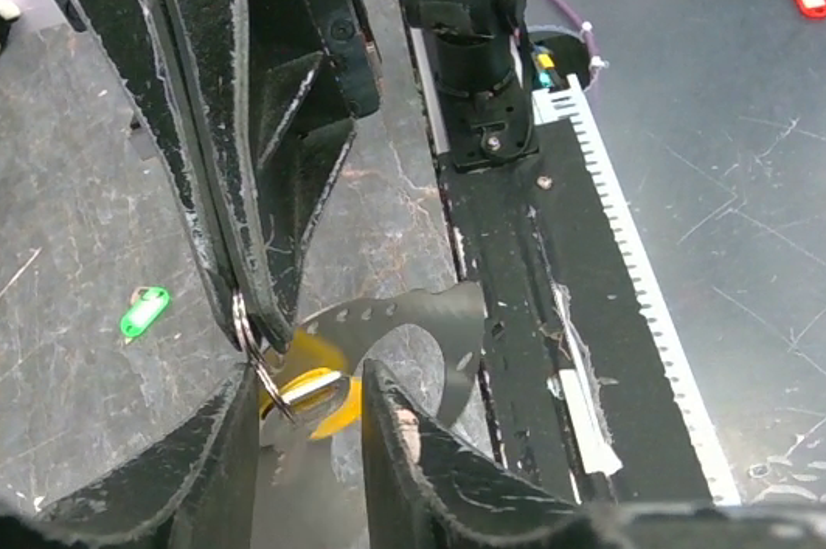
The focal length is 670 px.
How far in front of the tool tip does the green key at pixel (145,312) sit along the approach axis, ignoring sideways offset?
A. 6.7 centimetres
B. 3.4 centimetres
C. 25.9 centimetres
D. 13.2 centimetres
C.
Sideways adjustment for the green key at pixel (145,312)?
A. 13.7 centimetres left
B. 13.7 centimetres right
A.
